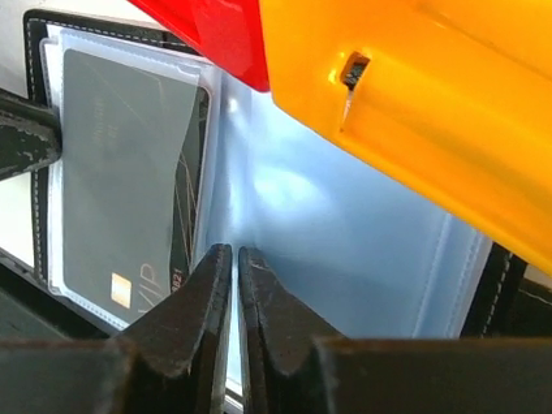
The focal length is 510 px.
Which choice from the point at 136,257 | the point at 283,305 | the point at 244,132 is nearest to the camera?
the point at 283,305

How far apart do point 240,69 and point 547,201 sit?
5.5 centimetres

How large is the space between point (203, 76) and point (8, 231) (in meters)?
0.124

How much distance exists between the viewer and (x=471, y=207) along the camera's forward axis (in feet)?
0.283

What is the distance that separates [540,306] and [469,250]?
0.021 meters

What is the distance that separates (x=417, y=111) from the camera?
75 millimetres

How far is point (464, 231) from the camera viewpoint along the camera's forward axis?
0.119m

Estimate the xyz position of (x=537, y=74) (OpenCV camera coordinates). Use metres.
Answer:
(0.048, -0.024, 0.096)

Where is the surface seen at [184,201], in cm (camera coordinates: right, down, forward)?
(-2.7, -0.2, 14.9)

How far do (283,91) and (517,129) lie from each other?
3.7cm

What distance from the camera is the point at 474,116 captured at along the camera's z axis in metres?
0.072

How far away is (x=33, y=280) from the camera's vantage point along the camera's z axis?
216 millimetres

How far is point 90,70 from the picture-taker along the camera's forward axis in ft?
0.496

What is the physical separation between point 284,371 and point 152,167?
0.348 feet

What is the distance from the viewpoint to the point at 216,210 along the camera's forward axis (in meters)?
0.147

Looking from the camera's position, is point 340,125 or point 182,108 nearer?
point 340,125

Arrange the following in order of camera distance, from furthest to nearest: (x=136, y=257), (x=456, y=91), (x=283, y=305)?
1. (x=136, y=257)
2. (x=283, y=305)
3. (x=456, y=91)

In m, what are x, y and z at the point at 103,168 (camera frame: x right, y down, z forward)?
(-0.055, -0.012, 0.161)

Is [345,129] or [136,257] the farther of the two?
[136,257]

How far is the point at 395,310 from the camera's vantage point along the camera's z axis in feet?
0.436

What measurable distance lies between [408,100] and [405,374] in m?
0.050

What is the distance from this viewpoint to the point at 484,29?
105 millimetres

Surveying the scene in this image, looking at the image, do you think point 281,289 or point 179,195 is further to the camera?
point 179,195
